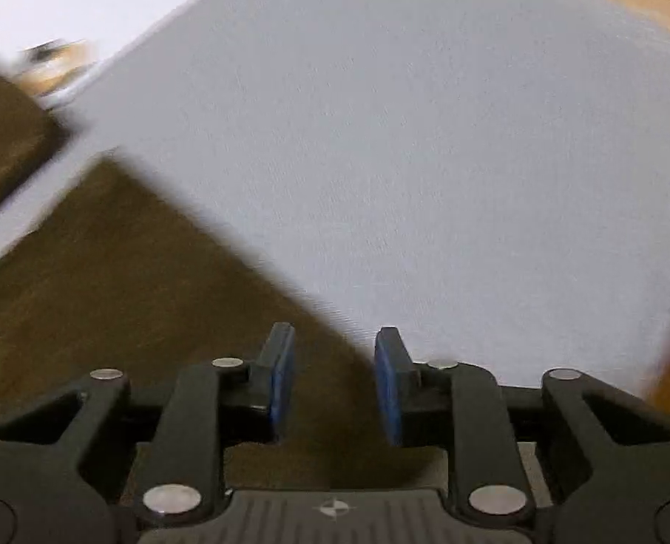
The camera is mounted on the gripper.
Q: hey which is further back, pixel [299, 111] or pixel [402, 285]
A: pixel [299, 111]
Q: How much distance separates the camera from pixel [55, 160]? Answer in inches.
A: 12.2 inches
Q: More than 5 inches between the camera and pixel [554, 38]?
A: yes
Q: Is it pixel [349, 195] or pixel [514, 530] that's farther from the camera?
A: pixel [349, 195]
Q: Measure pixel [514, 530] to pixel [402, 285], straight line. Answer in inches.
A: 7.5 inches
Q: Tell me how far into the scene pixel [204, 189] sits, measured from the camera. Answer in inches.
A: 11.1 inches
